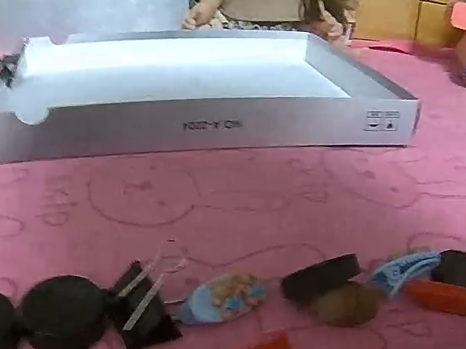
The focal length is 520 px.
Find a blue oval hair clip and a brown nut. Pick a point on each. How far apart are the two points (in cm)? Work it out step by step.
Blue oval hair clip: at (222, 298), depth ≈ 19.5 cm
Brown nut: at (345, 305), depth ≈ 19.5 cm
Gap across the image ≈ 4.8 cm
Depth gap = 19.5 - 19.5 = 0.0 cm
Total distance = √(gap across the image² + depth gap²) = √(4.8² + 0.0²) = 4.8 cm
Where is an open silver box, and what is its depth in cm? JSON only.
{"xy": [193, 131], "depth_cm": 31.6}
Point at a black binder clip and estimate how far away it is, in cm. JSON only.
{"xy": [145, 311], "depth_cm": 18.6}
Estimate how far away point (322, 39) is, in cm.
48.7
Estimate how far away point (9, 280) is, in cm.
21.3
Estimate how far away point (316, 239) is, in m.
0.251
